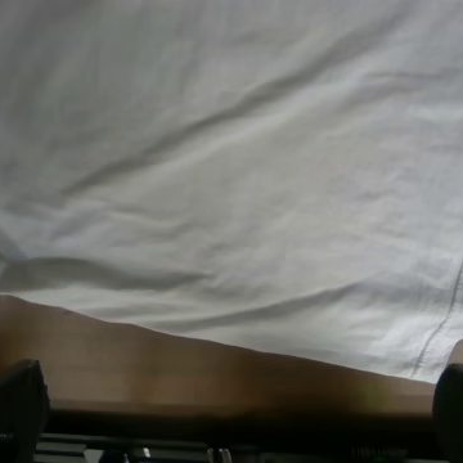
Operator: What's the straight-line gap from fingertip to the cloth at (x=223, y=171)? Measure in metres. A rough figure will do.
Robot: 0.20 metres
